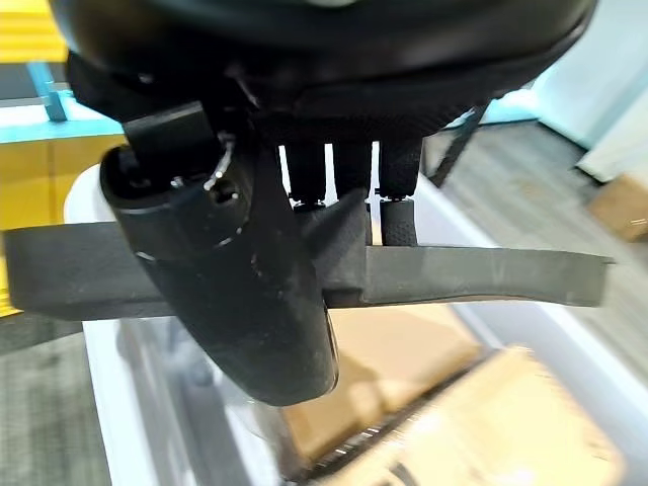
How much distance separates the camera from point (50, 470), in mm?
about 506 mm
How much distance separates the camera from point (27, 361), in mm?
about 622 mm
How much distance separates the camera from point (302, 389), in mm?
about 96 mm
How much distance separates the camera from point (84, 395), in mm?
about 596 mm
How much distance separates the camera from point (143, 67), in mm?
about 47 mm
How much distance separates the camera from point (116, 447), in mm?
about 201 mm
